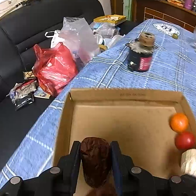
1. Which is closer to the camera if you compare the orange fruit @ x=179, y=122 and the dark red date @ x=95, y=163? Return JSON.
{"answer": "dark red date"}
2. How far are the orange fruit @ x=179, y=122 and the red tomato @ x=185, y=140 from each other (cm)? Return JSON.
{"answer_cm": 3.1}
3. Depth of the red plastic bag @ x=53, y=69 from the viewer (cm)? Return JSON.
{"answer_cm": 59.8}
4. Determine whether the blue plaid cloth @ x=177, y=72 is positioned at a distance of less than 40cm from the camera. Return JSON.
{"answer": true}
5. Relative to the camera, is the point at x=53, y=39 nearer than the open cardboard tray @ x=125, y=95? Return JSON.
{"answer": false}
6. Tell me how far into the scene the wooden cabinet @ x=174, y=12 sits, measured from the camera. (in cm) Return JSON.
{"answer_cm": 74.6}
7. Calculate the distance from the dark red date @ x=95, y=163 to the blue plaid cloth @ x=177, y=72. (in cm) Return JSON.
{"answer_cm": 31.0}
